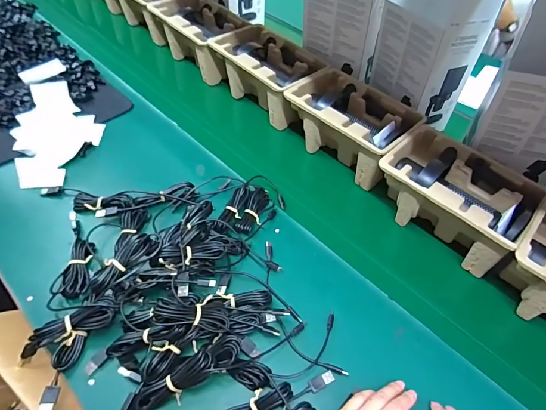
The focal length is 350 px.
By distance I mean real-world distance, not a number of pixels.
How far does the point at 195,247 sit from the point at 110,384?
17.9 cm

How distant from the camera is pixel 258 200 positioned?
23.14 inches

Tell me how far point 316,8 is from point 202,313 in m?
0.612

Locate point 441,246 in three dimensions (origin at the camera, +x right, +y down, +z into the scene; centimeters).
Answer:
(27.7, 6.7, 54.3)

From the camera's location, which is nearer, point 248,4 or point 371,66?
point 371,66

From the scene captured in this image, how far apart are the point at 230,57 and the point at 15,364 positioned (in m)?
0.582

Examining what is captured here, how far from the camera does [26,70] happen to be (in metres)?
0.799

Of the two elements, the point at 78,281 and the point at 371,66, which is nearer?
the point at 78,281

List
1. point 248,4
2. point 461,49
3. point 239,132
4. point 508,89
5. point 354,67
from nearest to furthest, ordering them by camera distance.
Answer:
point 508,89 → point 461,49 → point 354,67 → point 239,132 → point 248,4

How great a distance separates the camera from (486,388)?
0.400 meters

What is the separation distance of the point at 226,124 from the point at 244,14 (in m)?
0.334

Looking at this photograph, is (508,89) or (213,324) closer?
(213,324)

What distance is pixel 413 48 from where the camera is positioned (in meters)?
0.608

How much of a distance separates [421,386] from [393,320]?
85 millimetres

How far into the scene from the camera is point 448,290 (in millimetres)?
533

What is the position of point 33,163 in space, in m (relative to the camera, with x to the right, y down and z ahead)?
(-0.382, -0.068, 0.635)

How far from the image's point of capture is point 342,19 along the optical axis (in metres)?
0.684

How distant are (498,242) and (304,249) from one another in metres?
0.272

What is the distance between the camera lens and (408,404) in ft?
1.231

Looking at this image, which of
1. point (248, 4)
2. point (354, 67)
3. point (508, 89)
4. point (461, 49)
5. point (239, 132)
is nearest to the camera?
point (508, 89)

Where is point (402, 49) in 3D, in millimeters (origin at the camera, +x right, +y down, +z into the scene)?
(243, -288, 628)

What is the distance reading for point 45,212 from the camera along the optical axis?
0.589m

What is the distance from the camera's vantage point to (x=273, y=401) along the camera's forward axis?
399mm
